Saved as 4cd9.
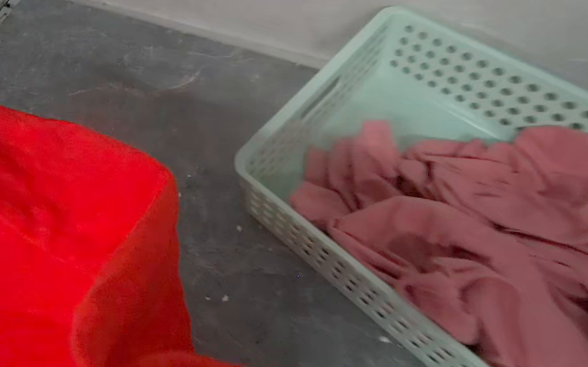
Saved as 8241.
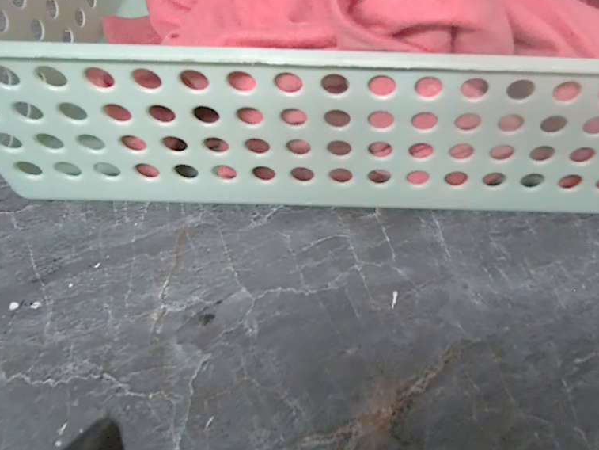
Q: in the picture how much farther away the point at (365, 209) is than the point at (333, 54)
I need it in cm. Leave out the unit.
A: 6.9
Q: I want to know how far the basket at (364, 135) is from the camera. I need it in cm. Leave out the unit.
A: 18.0
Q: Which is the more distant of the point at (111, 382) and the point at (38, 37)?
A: point at (38, 37)
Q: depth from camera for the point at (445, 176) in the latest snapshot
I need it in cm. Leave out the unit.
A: 19.3
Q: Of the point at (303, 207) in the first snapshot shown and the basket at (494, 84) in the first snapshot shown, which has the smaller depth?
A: point at (303, 207) in the first snapshot shown
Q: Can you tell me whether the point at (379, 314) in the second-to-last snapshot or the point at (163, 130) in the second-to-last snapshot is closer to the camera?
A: point at (379, 314) in the second-to-last snapshot
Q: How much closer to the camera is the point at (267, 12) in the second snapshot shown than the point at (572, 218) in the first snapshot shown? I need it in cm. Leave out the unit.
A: 26.1
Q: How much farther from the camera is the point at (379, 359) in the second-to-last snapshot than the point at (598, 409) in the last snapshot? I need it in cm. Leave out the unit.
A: 24.3
